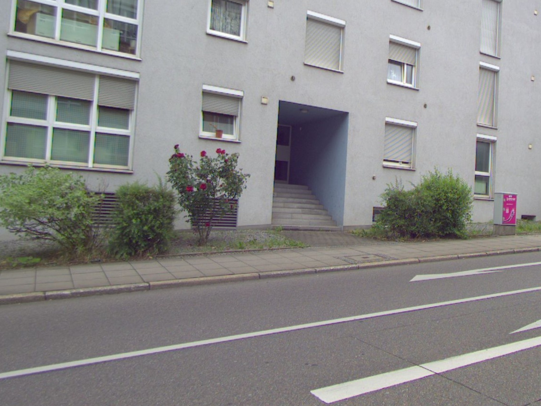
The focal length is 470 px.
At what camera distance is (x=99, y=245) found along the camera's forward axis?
31.6 feet

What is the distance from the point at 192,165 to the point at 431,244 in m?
6.16

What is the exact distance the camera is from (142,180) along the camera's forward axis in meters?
10.1

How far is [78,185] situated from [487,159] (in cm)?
1491

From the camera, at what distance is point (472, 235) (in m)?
13.1

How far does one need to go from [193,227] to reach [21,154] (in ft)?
13.7

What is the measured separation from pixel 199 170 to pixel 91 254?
2716mm

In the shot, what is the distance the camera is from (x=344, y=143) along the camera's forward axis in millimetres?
14719

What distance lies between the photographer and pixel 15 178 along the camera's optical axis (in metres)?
9.53

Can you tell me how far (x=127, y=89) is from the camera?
39.7ft

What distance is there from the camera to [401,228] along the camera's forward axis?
1318 centimetres

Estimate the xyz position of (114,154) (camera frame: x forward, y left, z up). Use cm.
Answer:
(1217, 386, 119)

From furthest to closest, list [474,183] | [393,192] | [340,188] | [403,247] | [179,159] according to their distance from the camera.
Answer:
[474,183]
[340,188]
[393,192]
[179,159]
[403,247]

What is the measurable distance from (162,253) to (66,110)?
4.46 meters

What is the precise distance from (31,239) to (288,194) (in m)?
7.56

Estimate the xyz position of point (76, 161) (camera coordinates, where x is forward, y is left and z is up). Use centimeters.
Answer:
(1173, 461, 99)

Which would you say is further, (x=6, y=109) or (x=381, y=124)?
(x=381, y=124)

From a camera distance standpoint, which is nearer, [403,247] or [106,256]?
[106,256]

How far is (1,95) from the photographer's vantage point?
36.2ft

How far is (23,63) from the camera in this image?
36.7 ft

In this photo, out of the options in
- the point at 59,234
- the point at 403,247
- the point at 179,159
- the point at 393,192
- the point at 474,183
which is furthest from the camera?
the point at 474,183

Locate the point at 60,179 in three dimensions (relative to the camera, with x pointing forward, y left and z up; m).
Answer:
(9.28, 3.91, 0.43)

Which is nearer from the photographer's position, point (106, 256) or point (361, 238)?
point (106, 256)
